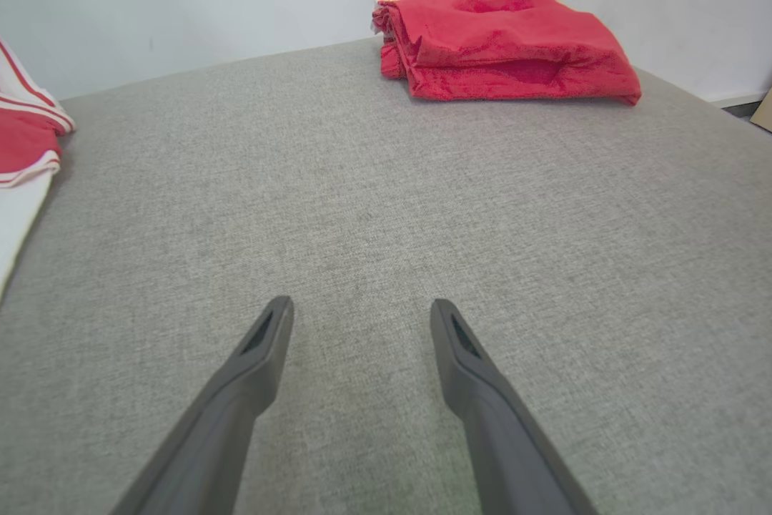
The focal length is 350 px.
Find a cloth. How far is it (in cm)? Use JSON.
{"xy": [475, 48], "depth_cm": 19.5}
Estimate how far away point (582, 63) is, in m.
0.197
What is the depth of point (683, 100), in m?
0.223
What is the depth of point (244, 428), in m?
0.075
